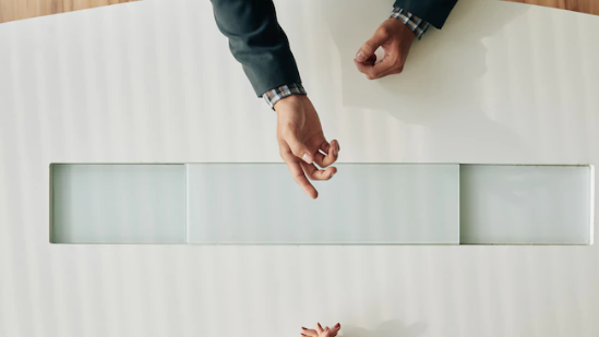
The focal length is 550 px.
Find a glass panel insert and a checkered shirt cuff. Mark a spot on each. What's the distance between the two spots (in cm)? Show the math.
Glass panel insert: pixel (331, 212), depth ~ 114.6 cm
Checkered shirt cuff: pixel (283, 93), depth ~ 104.6 cm
Difference across the image ~ 24.2 cm
Depth difference = 114.6 - 104.6 = 10.0 cm
Straight-line distance = sqrt(difference across the image**2 + depth difference**2) = sqrt(24.2**2 + 10.0**2) = 26.2 cm
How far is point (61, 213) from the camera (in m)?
1.168
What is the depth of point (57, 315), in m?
1.145
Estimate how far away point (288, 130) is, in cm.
104.9
